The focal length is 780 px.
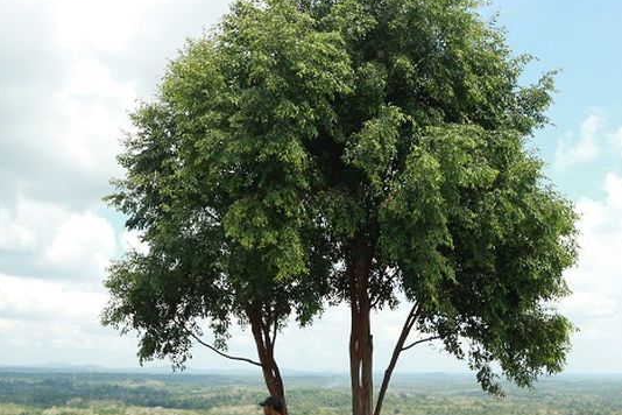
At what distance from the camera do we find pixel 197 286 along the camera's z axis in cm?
1199

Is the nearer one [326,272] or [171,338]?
[326,272]

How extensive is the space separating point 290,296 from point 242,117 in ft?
11.1

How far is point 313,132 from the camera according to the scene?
357 inches

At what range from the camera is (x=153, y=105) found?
12.7 m

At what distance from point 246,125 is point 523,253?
3.98m

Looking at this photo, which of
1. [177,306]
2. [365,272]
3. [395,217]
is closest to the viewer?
[395,217]

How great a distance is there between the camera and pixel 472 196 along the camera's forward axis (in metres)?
9.70

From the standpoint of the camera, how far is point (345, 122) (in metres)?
9.92

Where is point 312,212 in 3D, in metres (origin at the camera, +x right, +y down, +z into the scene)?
(0.02, 0.06, 9.63)

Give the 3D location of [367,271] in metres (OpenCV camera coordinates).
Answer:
(0.78, 0.88, 10.85)

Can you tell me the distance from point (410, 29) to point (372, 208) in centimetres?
233

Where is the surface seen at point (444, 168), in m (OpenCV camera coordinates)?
(1.51, -0.44, 8.81)

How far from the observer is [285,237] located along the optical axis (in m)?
9.15

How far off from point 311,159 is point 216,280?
10.5 feet

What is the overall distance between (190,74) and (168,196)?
8.17 feet

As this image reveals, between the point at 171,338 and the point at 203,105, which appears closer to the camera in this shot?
the point at 203,105

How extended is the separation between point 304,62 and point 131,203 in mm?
5262

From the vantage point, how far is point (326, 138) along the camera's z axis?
10108mm

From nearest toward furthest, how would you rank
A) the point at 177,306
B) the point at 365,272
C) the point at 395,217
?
the point at 395,217 < the point at 365,272 < the point at 177,306

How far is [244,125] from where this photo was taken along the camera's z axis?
934cm

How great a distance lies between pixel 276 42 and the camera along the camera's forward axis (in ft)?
29.9

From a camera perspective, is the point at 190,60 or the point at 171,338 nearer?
the point at 190,60
